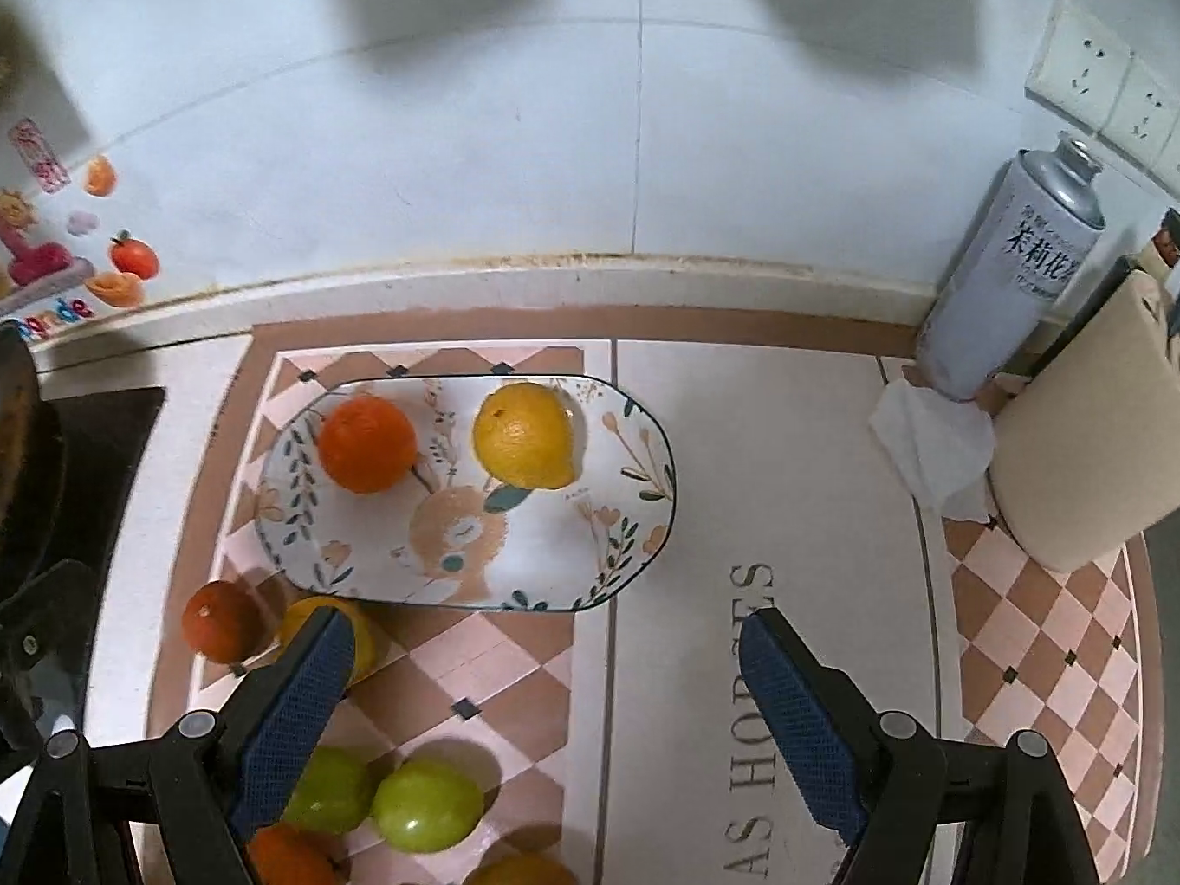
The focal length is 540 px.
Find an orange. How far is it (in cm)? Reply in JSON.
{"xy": [367, 447], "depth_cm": 31.7}
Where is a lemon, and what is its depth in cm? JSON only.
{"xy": [521, 436], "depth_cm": 30.3}
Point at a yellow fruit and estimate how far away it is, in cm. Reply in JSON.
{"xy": [367, 638], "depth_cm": 29.3}
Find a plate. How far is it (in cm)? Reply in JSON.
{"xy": [450, 537], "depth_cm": 33.6}
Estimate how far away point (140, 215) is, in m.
0.32
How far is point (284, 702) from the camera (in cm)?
7.7
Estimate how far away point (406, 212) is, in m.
0.35
